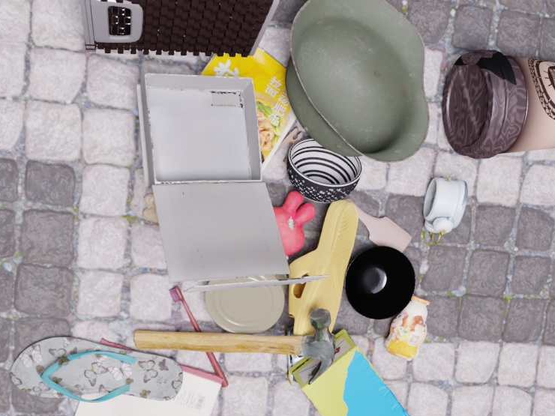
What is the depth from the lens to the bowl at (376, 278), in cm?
117.0
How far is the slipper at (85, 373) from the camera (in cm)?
108.7
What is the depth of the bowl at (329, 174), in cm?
111.1
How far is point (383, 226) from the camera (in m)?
1.171
